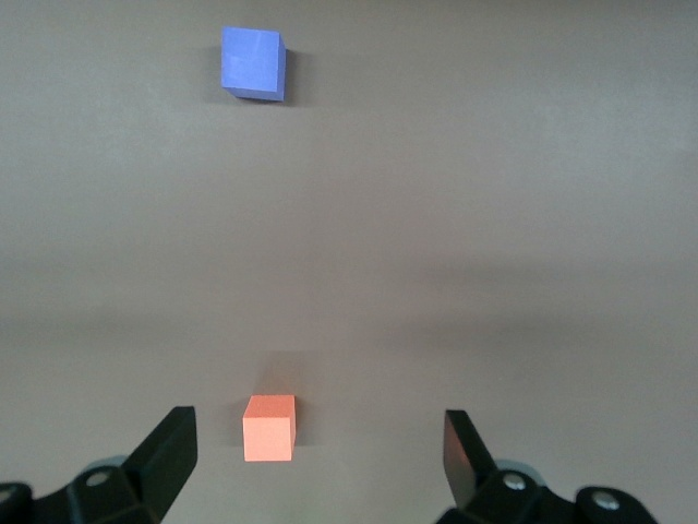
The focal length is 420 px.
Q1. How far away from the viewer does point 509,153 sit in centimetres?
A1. 53.4 centimetres

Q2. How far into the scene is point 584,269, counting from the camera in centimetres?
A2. 57.1 centimetres

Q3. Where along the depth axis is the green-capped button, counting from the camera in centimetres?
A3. I can't spot any green-capped button.

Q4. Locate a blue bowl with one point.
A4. This photo doesn't show any blue bowl.

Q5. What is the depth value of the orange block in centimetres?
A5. 53.8 centimetres

